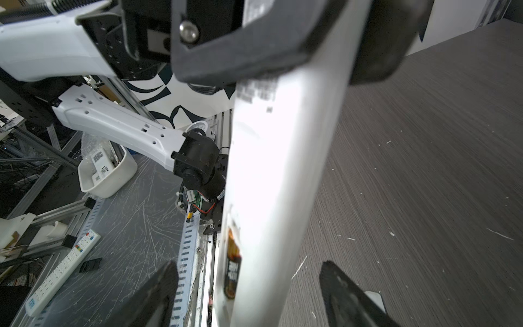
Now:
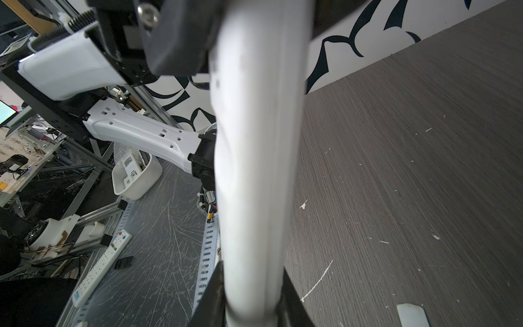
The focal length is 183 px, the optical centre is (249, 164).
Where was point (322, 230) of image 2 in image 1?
hidden
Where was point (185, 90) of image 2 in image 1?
[166, 86]
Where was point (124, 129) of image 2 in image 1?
[101, 120]
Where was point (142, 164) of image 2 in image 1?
[114, 160]
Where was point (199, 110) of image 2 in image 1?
[180, 108]
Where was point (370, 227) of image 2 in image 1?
[340, 226]
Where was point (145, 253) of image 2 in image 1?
[116, 254]
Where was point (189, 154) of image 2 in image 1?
[173, 152]
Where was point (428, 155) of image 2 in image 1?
[388, 163]
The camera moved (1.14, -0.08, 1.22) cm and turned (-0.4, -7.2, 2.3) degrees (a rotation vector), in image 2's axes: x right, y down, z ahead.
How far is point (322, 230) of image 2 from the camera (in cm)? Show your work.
Same point in image 1: hidden, so can't triangulate
Depth: about 30.6 cm
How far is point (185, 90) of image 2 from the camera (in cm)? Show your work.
Same point in image 1: (166, 86)
Lens distortion: small
Without the rotation = (166, 86) rotated by (0.4, 7.2, -2.3) degrees = (189, 91)
Shift in x = 189 - 185 = 4 px, too small to triangulate
Depth: about 59.7 cm
